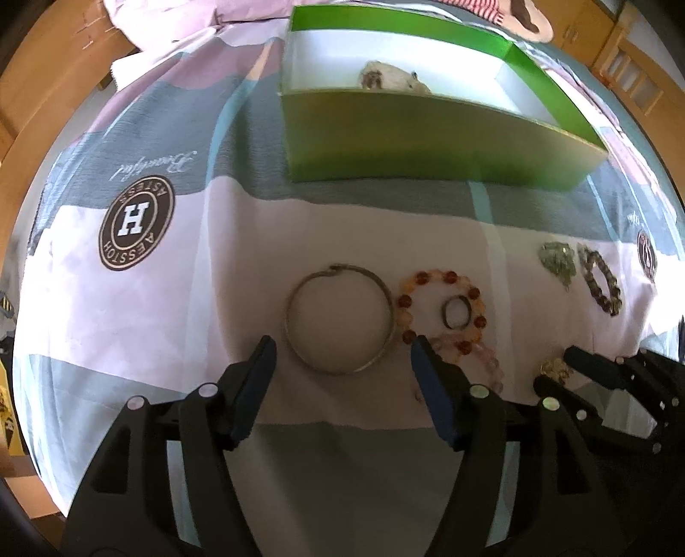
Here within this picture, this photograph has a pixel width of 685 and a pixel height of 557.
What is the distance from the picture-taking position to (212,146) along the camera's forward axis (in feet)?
0.513

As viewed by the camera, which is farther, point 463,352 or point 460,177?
point 460,177

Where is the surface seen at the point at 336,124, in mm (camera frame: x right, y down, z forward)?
(-3, -77, 123)

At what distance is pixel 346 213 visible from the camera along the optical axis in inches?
6.39

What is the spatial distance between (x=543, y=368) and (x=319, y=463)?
0.158 m

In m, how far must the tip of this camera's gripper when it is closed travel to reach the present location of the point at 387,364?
0.028

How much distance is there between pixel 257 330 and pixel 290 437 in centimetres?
6.0

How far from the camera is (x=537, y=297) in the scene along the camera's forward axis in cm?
15.2

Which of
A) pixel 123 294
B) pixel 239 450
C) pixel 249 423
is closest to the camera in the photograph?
pixel 249 423

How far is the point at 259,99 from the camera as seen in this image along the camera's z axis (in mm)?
197

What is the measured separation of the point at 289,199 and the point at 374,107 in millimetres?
79

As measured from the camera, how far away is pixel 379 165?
15.9 centimetres

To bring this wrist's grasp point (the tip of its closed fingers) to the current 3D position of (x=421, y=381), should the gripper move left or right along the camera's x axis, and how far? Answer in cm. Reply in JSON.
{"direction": "right", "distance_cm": 3.3}

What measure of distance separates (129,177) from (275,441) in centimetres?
23.7

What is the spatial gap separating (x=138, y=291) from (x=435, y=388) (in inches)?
7.07

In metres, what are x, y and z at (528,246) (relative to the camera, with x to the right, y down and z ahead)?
(0.143, -0.020, 0.165)

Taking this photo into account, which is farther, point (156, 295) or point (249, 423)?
point (156, 295)

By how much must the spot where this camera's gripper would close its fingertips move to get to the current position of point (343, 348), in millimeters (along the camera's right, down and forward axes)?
(0, 6, 5)

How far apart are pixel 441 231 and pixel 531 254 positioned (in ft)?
0.266

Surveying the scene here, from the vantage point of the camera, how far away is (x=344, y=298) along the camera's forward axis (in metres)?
0.145

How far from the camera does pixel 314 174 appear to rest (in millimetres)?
161

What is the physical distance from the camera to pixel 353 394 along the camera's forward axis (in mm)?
128

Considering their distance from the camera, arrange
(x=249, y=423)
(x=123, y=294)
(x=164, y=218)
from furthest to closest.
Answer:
1. (x=164, y=218)
2. (x=123, y=294)
3. (x=249, y=423)

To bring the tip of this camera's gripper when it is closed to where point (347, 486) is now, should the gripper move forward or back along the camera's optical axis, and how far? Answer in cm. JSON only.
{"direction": "back", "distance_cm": 2.2}

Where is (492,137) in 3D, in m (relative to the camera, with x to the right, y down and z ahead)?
(0.095, -0.086, 0.132)

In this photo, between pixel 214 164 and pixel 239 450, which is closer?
pixel 239 450

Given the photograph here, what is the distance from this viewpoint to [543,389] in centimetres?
12.5
